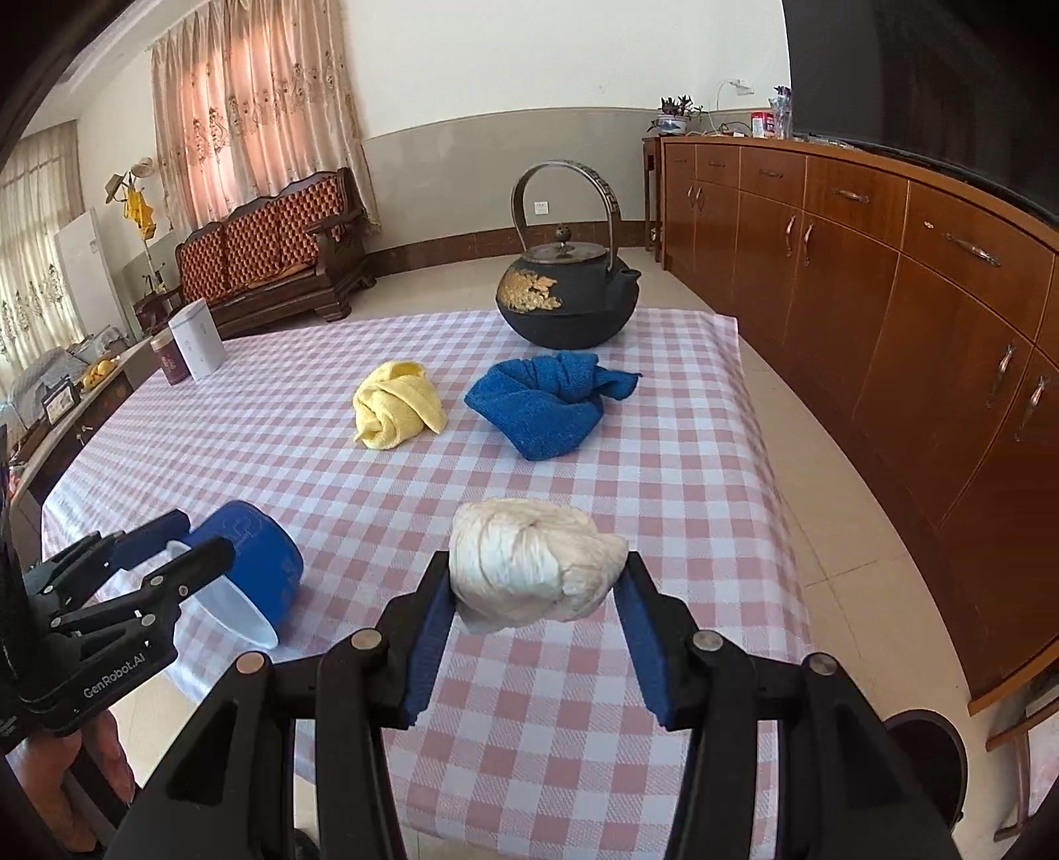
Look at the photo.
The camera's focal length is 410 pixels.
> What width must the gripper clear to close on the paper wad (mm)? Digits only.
49
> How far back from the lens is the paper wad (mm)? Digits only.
100
